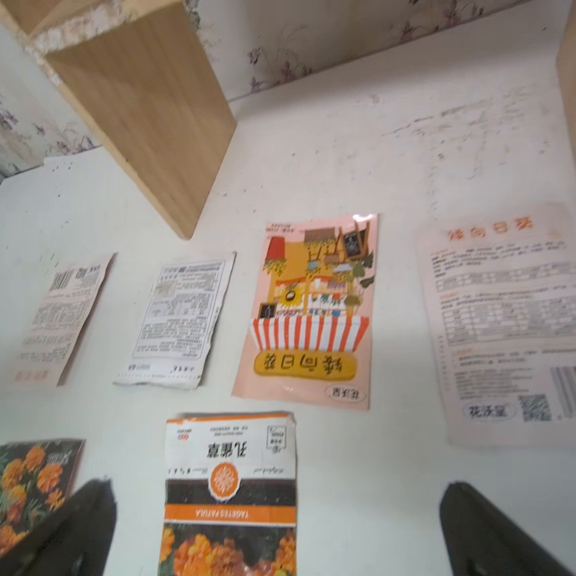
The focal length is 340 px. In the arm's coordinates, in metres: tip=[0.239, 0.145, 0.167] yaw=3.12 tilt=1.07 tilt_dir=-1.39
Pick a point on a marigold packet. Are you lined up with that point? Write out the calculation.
Marigold packet: pixel (227, 563)
Going straight down, the gripper lands at: (359, 525)
Offset right in the picture ≈ -0.092 m
Offset up in the picture ≈ -0.021 m
Picture right, in the arm's axes = (cos(yaw), sin(yaw)) = (cos(3.12), sin(3.12)) = (-1.000, 0.022)
Picture up, in the arm's axes = (-sin(yaw), cos(yaw)) = (-0.022, -1.000)
Move = offset right * picture right + offset up * picture up = -0.092 * (-1.000, 0.022) + (-0.021) * (-0.022, -1.000) = (0.092, 0.019) m
New position = tip + move = (0.239, 0.145) + (0.092, 0.019) = (0.331, 0.164) m
Distance to move = sqrt(0.092^2 + 0.019^2) = 0.094 m
Lined up (within 0.02 m)? 0.094 >= 0.02, so no
